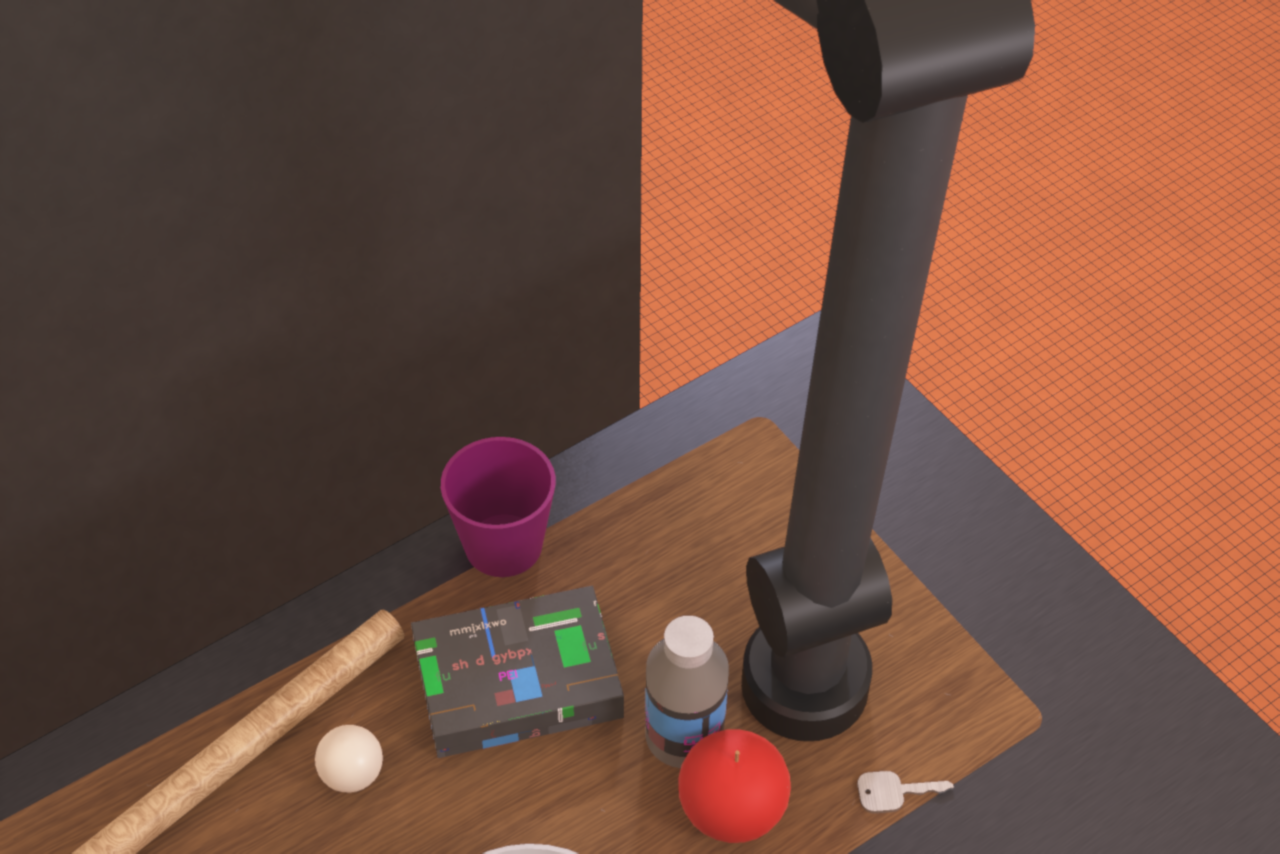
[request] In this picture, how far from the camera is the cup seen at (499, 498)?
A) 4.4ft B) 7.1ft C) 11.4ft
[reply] A
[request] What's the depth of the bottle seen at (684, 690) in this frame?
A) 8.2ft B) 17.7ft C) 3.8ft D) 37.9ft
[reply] C
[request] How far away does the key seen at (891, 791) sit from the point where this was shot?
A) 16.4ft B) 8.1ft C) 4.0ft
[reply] C
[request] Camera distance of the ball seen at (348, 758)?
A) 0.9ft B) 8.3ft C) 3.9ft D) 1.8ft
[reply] C
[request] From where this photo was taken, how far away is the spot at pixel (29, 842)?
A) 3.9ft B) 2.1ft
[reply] A
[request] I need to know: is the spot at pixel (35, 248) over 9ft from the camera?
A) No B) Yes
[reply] A
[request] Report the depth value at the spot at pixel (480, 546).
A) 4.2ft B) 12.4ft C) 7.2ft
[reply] A
